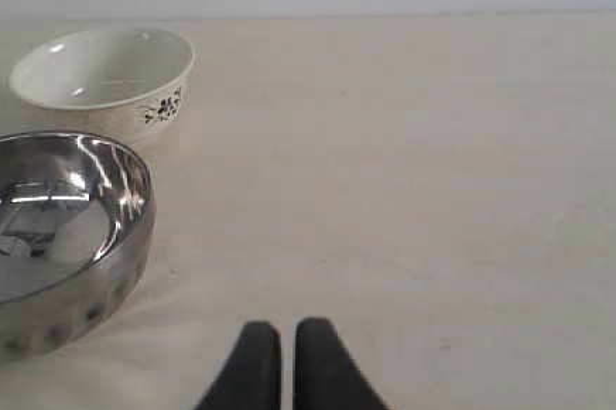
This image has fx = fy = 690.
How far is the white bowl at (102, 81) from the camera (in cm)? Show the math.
Real size ≈ 12.7 cm
Opposite edges: (21, 59), (185, 96)
Apparent size = √((185 - 21)² + (96 - 59)²) = 168 px
Depth = focal length · real size / apparent size = 690 · 12.7 / 168 = 52.2 cm
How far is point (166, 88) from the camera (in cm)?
46.2
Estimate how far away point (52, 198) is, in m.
0.384
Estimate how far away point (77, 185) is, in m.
0.386
